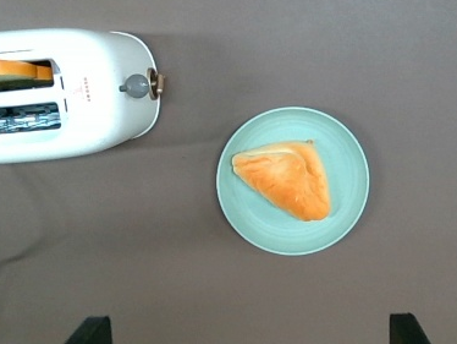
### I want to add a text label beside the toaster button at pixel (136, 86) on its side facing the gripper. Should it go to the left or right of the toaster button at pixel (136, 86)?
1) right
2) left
1

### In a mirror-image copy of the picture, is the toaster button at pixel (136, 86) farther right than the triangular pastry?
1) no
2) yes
2

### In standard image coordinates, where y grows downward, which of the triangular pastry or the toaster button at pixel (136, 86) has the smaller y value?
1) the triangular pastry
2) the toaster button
2

